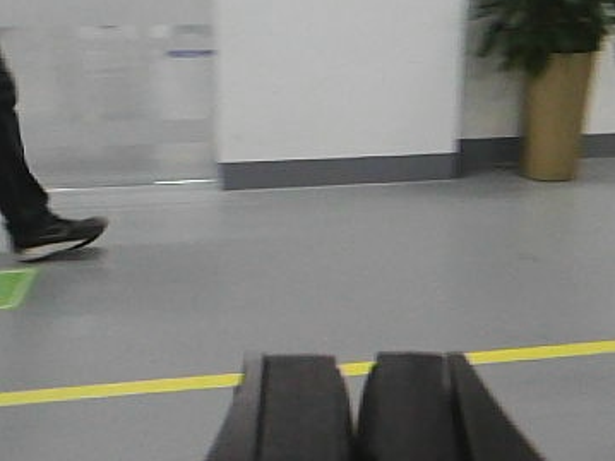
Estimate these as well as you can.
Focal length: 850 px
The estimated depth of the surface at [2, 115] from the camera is 238.1 cm.
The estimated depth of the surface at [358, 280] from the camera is 237.5 cm.
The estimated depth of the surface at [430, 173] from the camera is 325.7 cm.
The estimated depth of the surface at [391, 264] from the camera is 247.1 cm.
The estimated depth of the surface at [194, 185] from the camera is 319.0 cm.
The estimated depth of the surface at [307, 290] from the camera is 231.2 cm.
